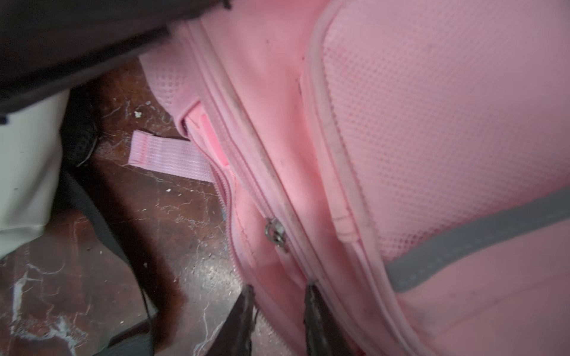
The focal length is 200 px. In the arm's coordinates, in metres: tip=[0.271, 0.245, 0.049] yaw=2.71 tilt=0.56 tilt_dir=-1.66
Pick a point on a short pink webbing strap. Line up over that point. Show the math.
Short pink webbing strap: at (171, 156)
Where the gripper would land: (292, 262)
Gap right in the image ≈ -0.095 m
Gap up in the image ≈ 0.071 m
Image right, in the arm's axes = (cos(yaw), sin(yaw)) = (cos(2.71), sin(2.71)) = (-0.908, 0.418)
Image up, in the arm's axes = (-sin(yaw), cos(yaw)) = (-0.418, -0.908)
Move = gap right × image right + gap up × image up = -0.095 × (-0.908, 0.418) + 0.071 × (-0.418, -0.908) = (0.057, -0.104) m
New position = tip + move = (0.271, 0.245) + (0.057, -0.104) = (0.328, 0.141) m
Distance to move = √(0.057² + (-0.104)²) = 0.119 m
Lined up to begin with (within 0.02 m)? 0.119 ≥ 0.02, so no
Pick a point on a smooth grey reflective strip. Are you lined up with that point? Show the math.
Smooth grey reflective strip: at (472, 240)
Where the gripper would land: (292, 262)
Gap right in the image ≈ 0.076 m
Gap up in the image ≈ 0.029 m
Image right, in the arm's axes = (cos(yaw), sin(yaw)) = (cos(2.71), sin(2.71)) = (-0.908, 0.418)
Image up, in the arm's axes = (-sin(yaw), cos(yaw)) = (-0.418, -0.908)
Move = gap right × image right + gap up × image up = 0.076 × (-0.908, 0.418) + 0.029 × (-0.418, -0.908) = (-0.081, 0.005) m
New position = tip + move = (0.271, 0.245) + (-0.081, 0.005) = (0.190, 0.250) m
Distance to move = √((-0.081)² + 0.005²) = 0.081 m
Lined up (within 0.02 m)? 0.081 ≥ 0.02, so no
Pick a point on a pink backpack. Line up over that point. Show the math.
Pink backpack: at (375, 121)
Where the gripper would land: (292, 262)
Gap right in the image ≈ 0.040 m
Gap up in the image ≈ 0.071 m
Image right, in the arm's axes = (cos(yaw), sin(yaw)) = (cos(2.71), sin(2.71)) = (-0.908, 0.418)
Image up, in the arm's axes = (-sin(yaw), cos(yaw)) = (-0.418, -0.908)
Move = gap right × image right + gap up × image up = 0.040 × (-0.908, 0.418) + 0.071 × (-0.418, -0.908) = (-0.066, -0.048) m
New position = tip + move = (0.271, 0.245) + (-0.066, -0.048) = (0.205, 0.197) m
Distance to move = √((-0.066)² + (-0.048)²) = 0.082 m
Lined up to begin with (within 0.02 m)? 0.082 ≥ 0.02, so no
